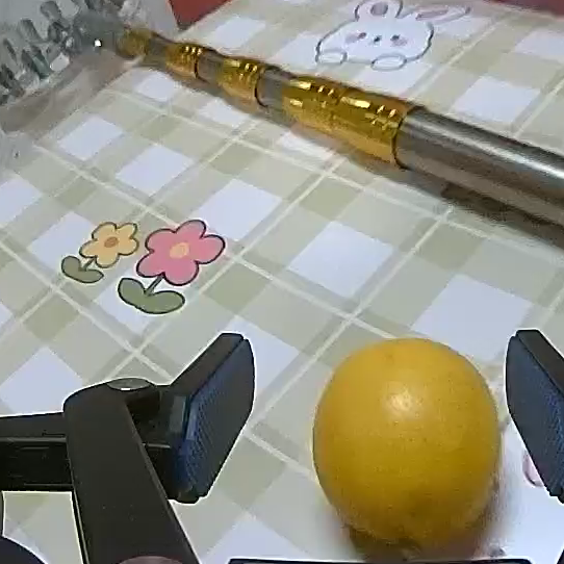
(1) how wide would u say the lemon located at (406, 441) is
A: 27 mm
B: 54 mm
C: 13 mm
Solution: B
